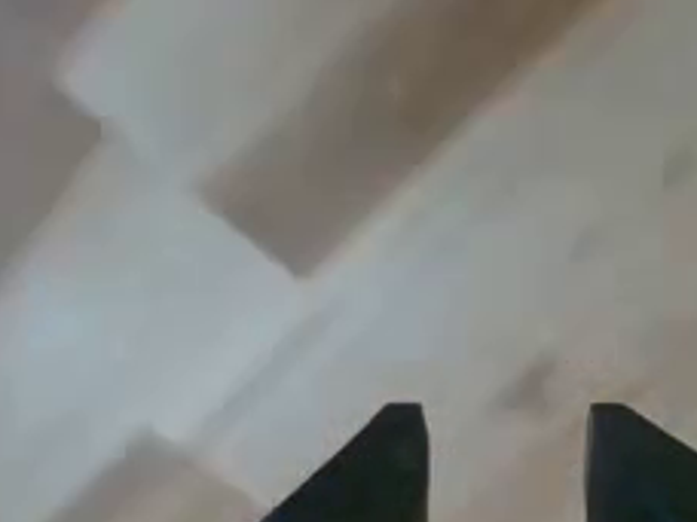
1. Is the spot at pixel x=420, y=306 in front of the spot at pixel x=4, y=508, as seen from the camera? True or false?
True
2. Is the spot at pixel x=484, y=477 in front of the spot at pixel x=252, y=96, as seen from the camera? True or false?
False
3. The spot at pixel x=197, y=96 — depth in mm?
132 millimetres
